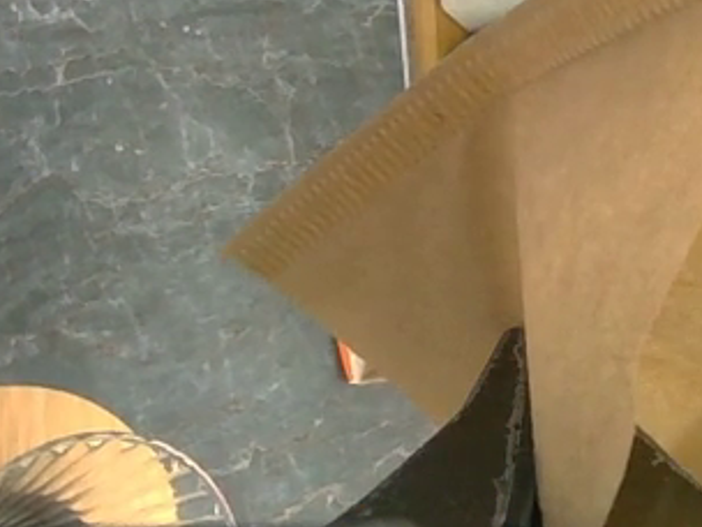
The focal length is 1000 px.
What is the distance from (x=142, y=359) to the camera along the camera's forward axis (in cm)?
52.3

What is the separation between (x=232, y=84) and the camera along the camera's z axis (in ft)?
1.86

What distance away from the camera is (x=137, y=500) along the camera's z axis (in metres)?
0.35

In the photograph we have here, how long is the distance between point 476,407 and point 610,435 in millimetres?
18

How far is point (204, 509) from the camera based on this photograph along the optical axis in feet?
1.76

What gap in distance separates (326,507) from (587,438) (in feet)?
1.68

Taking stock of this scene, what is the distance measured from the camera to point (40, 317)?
49.0cm

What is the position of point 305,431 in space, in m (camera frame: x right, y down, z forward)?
(-0.023, 0.095, 0.588)

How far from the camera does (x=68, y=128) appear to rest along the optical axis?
0.50 m

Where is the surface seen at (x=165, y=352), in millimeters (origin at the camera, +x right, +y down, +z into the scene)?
(-89, 44, 531)

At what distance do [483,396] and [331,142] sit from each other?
510 millimetres

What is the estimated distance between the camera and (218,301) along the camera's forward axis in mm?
553

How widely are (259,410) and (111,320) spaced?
10.0 centimetres

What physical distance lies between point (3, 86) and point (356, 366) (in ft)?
0.81

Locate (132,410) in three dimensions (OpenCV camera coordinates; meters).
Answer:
(-0.102, 0.071, 0.517)

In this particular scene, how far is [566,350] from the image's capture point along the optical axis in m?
0.11

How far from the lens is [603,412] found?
0.10 metres
